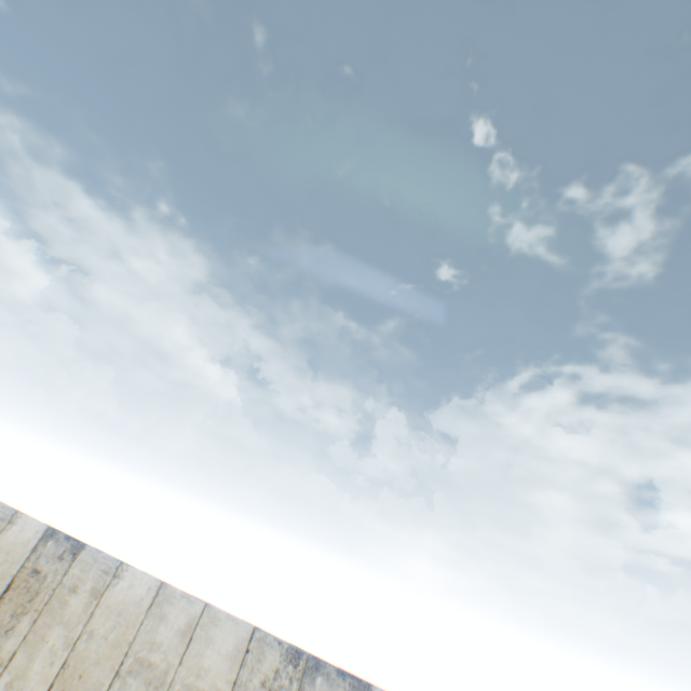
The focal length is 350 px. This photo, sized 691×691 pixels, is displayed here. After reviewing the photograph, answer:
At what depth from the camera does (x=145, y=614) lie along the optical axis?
753 centimetres

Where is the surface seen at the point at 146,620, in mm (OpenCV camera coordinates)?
(-4306, 5940, 7469)

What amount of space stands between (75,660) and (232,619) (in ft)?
11.1

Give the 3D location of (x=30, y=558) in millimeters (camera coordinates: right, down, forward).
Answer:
(-7757, 5256, 8516)

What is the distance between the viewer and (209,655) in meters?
6.98

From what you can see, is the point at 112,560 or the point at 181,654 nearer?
the point at 181,654

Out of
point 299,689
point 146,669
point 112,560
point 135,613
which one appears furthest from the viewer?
point 112,560

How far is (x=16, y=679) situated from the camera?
7184mm

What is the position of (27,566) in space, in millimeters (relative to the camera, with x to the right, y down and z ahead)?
(-7751, 5382, 8422)

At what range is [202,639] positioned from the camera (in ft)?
23.5

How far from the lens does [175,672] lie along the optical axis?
6.91 meters

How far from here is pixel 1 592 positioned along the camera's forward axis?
8.17 m

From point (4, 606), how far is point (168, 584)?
13.0 ft

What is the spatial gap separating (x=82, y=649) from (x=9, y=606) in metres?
2.33

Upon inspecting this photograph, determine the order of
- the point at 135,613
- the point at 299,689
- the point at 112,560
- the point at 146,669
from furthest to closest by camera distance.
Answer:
the point at 112,560, the point at 135,613, the point at 146,669, the point at 299,689

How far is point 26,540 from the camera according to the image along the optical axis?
8781 mm

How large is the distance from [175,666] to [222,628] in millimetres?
1062

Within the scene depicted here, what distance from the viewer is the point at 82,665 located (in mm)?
7168

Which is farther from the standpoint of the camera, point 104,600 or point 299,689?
point 104,600

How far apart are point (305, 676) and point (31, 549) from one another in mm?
7459

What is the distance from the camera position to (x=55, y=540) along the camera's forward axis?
8680mm

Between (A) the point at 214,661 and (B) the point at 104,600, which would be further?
(B) the point at 104,600

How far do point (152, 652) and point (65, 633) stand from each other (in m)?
2.17
